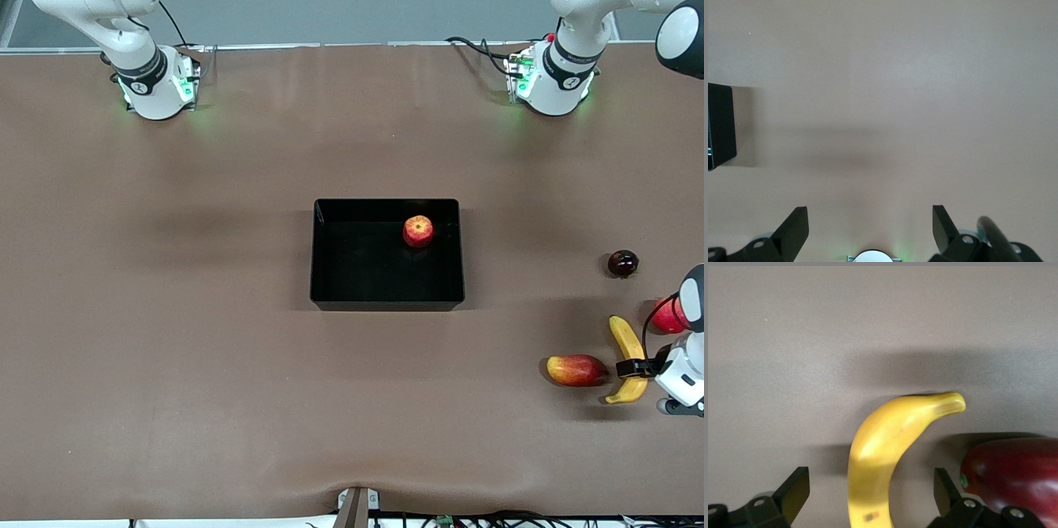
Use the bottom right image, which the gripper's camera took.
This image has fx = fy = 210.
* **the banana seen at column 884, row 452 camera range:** 0.15m
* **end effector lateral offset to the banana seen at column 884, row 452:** right 0.01m
